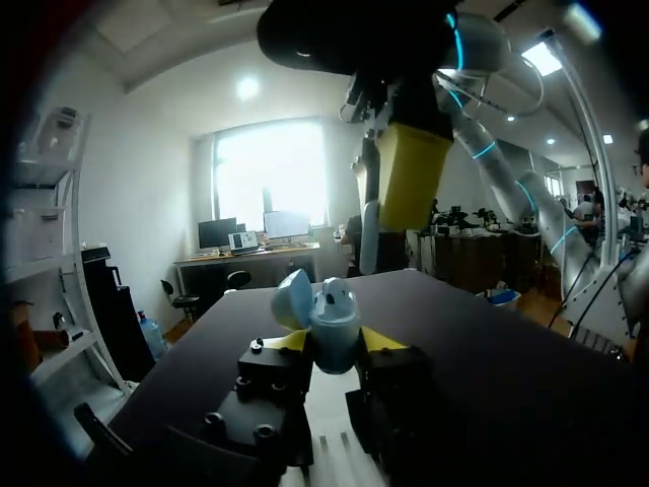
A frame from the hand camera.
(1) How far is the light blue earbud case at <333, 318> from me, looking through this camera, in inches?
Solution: The light blue earbud case at <333, 318> sits about 4.0 inches away.
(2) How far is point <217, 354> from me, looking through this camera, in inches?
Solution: Point <217, 354> sits about 11.7 inches away.
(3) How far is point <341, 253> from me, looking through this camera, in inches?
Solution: Point <341, 253> sits about 110.4 inches away.
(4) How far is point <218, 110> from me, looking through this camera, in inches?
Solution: Point <218, 110> sits about 76.9 inches away.
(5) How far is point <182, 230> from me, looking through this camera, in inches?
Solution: Point <182, 230> sits about 89.0 inches away.
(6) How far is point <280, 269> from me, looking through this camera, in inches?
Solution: Point <280, 269> sits about 101.4 inches away.
